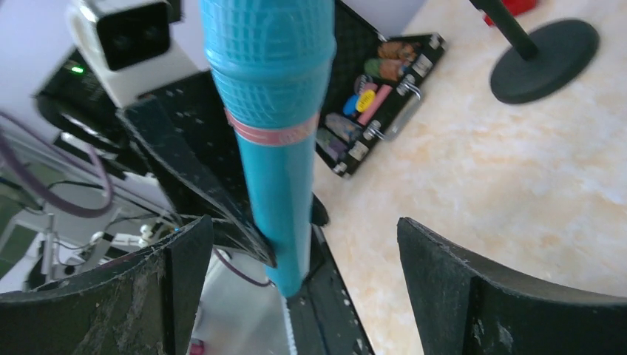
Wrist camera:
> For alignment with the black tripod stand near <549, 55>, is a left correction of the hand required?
no
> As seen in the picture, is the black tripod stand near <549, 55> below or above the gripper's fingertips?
above
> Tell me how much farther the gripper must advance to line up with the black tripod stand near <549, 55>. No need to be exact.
25 cm
